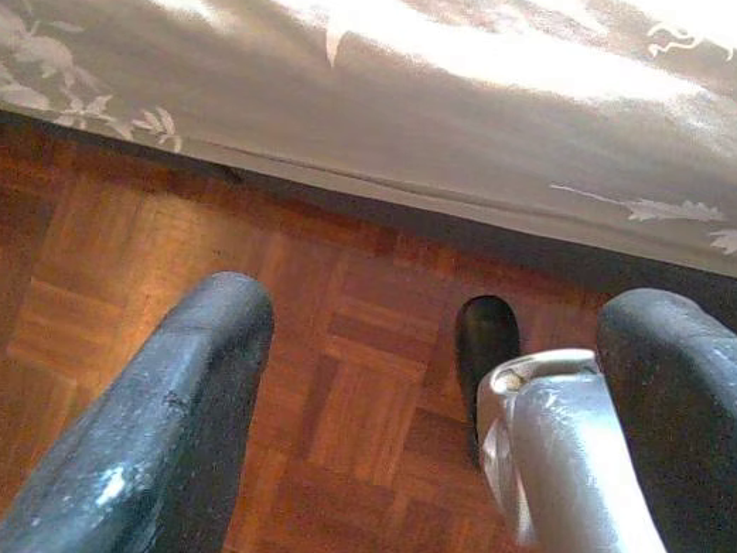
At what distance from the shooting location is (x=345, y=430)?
27.15 inches

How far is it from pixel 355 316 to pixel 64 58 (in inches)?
16.06

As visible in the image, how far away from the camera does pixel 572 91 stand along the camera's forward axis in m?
0.26

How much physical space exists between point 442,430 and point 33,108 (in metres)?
0.53

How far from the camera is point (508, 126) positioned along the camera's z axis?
0.961ft

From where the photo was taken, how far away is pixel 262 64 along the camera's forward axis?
312 mm

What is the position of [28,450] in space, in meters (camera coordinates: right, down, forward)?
(-0.434, 0.223, 0.739)

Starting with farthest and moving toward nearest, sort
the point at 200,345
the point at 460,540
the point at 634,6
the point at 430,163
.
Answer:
1. the point at 460,540
2. the point at 430,163
3. the point at 634,6
4. the point at 200,345

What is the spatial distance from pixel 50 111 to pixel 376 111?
0.32 m

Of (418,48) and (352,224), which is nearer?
(418,48)

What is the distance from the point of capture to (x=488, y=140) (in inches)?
12.18

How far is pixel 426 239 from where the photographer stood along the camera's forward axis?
684 millimetres

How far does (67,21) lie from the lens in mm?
342

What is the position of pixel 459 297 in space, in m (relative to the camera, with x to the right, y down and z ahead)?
(0.108, 0.026, 0.673)

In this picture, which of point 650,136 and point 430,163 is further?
point 430,163

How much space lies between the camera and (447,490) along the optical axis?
67.0 centimetres

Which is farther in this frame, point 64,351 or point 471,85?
point 64,351

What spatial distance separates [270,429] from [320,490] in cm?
9.6

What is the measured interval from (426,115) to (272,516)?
57.1 cm

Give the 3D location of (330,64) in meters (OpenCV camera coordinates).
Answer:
(-0.020, -0.109, 0.294)

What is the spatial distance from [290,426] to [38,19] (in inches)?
19.66

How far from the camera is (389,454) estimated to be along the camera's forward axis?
0.68m

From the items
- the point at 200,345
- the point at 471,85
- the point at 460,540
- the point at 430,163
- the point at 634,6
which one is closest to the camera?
the point at 200,345
